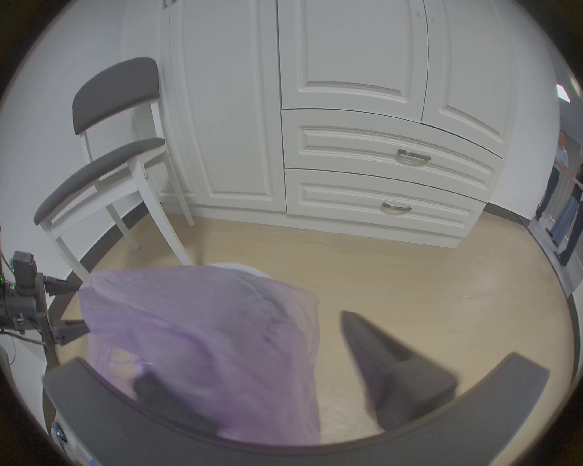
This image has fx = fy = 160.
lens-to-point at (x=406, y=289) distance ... 43 cm
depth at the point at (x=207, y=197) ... 66 cm
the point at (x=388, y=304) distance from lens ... 40 cm
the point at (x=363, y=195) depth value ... 50 cm
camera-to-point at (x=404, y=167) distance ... 40 cm
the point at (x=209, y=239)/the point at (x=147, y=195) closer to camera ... the point at (x=147, y=195)
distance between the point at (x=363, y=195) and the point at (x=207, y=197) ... 65 cm
